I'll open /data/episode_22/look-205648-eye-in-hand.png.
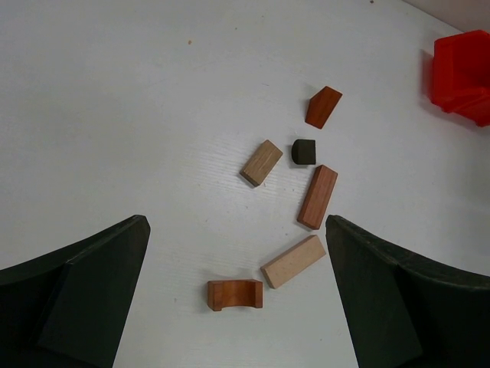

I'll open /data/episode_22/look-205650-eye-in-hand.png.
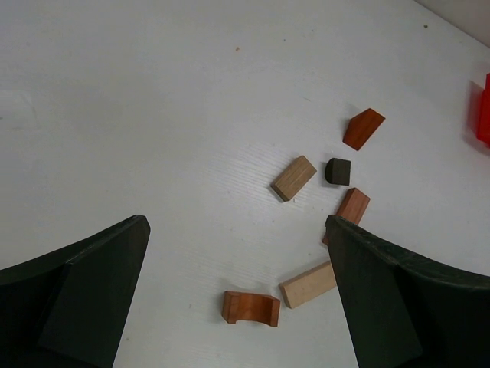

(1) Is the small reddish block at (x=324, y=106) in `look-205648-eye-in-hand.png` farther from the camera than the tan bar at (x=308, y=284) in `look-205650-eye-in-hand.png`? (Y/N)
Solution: Y.
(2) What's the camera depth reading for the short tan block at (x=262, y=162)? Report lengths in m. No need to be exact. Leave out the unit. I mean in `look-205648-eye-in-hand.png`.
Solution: 0.40
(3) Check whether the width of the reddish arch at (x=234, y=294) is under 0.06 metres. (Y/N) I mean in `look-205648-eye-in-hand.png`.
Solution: Y.
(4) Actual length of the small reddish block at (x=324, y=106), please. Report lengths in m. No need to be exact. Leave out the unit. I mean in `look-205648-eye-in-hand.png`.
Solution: 0.06
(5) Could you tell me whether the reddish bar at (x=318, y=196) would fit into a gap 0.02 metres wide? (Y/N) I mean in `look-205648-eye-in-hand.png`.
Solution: N.
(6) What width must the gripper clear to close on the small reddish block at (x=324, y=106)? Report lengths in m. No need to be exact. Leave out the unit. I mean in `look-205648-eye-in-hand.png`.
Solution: 0.04
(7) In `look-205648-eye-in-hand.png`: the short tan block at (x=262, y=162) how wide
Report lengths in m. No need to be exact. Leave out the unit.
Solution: 0.03
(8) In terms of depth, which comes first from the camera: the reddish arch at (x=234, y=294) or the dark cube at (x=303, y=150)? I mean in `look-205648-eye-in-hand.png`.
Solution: reddish arch
